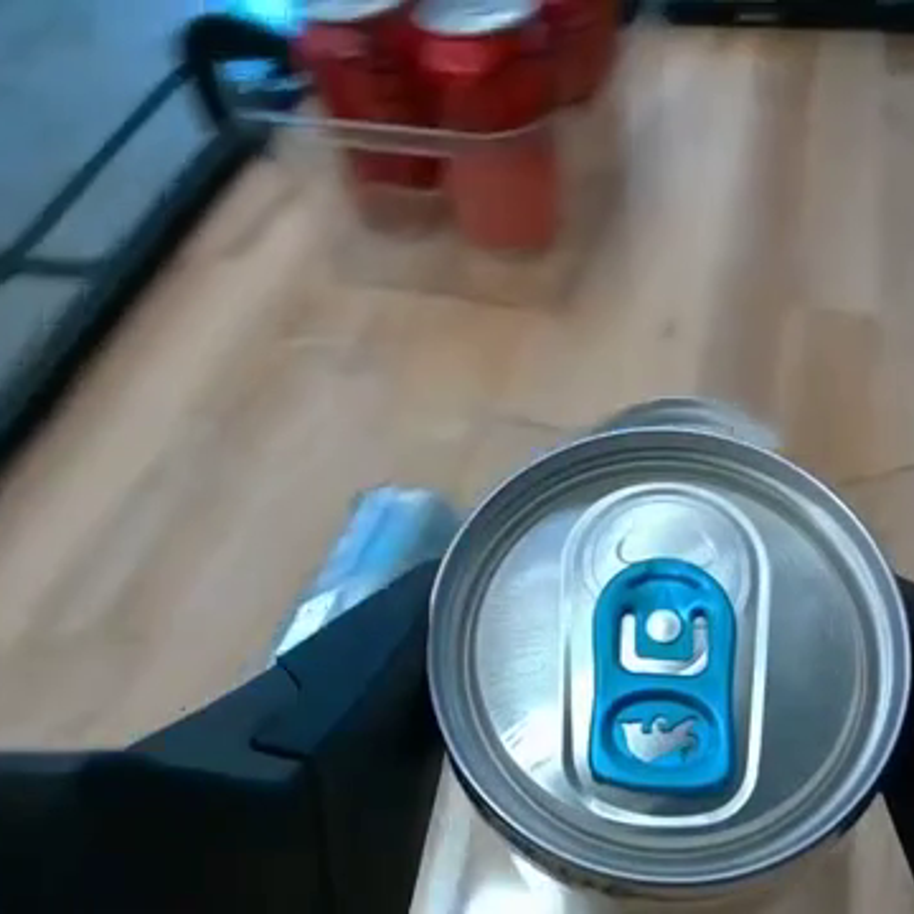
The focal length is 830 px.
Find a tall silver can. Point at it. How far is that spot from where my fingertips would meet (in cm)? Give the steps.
Where the fingertips would meet: pixel (655, 609), depth: about 11.0 cm
Tall silver can: pixel (668, 630), depth: about 8.9 cm
Ahead = object depth - fingertip depth = 8.9 - 11.0 = -2.1 cm
Right of the fingertips: about 0.0 cm
Down from the fingertips: about -0.1 cm
Distance = sqrt(ahead^2 + right^2 + down^2) = sqrt((-2.1)^2 + 0.0^2 + (-0.1)^2) = 2.1 cm
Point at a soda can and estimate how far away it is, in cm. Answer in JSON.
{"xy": [399, 531], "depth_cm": 29.2}
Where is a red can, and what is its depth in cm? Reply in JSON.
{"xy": [483, 49], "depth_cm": 37.1}
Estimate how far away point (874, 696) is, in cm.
8.4
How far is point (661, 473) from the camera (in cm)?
9.9
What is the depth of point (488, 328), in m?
0.432
